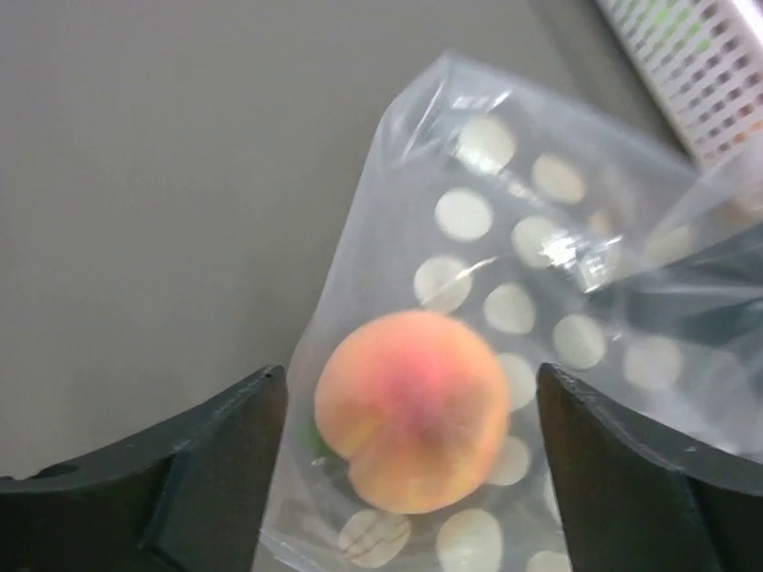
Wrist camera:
Where does the white basket at x=718, y=64 sit, left or right, with respect to the gripper?
A) right
B) left
Answer: A
What is the depth gap between the gripper fingertips and the white basket at x=718, y=64, along the approach direction only?
A) 51mm
B) 131mm
C) 82mm
D) 209mm
Answer: D
